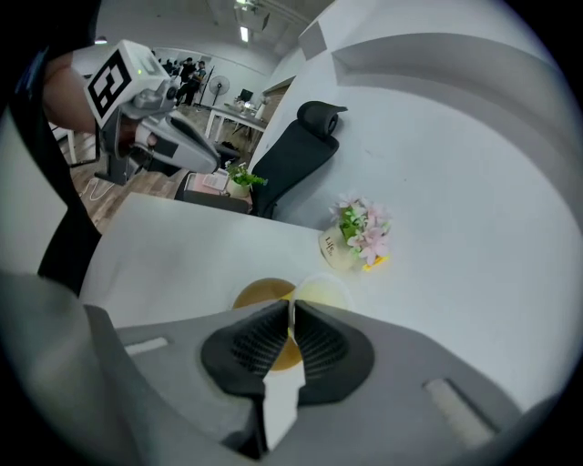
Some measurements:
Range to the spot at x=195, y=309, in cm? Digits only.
15.4
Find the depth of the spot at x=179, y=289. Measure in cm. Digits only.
15.7
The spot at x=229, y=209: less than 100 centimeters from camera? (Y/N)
Y.
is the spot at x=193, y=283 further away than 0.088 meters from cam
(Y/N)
Y.
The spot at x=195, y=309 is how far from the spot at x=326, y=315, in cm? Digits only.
18.2
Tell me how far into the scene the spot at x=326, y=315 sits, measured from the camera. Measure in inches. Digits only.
3.2
